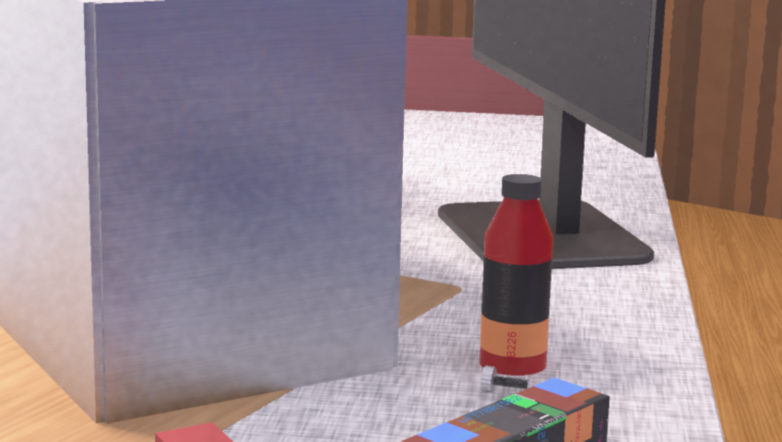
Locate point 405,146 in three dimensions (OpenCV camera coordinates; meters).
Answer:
(0.018, -0.095, 1.913)

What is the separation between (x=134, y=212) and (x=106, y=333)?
0.282ft

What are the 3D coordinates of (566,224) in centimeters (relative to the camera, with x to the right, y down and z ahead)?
(17.5, 0.3, 149.5)

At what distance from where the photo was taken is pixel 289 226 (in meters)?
1.073

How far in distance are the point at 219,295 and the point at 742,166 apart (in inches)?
150.95

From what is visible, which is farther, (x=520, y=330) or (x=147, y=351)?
(x=520, y=330)

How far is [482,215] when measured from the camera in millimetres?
1557

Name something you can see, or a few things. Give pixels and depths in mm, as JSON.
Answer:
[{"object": "bolt", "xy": [499, 380], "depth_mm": 1104}, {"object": "monitor", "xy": [584, 82], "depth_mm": 1373}]

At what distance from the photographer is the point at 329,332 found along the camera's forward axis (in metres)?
1.113

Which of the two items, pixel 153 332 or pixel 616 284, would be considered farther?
pixel 616 284

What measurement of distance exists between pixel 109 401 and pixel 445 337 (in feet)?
1.007

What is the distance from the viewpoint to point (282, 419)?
1.053 meters

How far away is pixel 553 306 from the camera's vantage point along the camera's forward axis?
1.309 m

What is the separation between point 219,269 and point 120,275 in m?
0.073

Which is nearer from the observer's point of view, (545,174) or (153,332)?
(153,332)

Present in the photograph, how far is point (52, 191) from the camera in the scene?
106.2 cm

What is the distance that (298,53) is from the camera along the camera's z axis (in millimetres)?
1044

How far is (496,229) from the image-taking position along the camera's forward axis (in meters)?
1.128
